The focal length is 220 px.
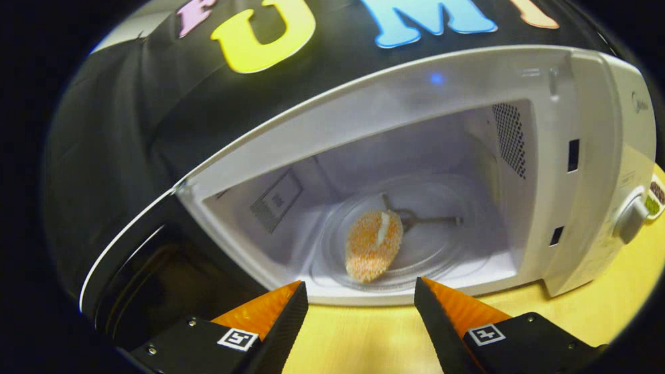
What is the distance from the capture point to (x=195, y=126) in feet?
1.819

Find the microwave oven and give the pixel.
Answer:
(588, 170)

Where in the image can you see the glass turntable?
(457, 244)

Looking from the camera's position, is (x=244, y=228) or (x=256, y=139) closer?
(x=256, y=139)

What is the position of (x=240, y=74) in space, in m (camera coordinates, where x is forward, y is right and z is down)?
(0.474, -0.262, -0.345)

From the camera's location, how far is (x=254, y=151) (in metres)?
0.133

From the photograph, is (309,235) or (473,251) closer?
(473,251)

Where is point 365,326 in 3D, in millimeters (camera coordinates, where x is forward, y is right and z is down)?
(199, 33, 182)

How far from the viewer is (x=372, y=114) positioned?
3.90 inches

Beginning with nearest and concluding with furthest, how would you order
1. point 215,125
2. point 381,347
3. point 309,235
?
1. point 381,347
2. point 309,235
3. point 215,125

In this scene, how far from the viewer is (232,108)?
0.522 meters

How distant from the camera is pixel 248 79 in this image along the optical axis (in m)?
0.475

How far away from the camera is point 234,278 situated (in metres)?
0.200

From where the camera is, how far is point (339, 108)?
0.102 meters

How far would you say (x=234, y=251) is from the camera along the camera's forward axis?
0.203 m

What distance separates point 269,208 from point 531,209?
0.284m

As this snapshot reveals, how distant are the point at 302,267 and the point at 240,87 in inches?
20.63

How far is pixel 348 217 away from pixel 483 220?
0.650ft

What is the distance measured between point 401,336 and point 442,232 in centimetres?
14.6
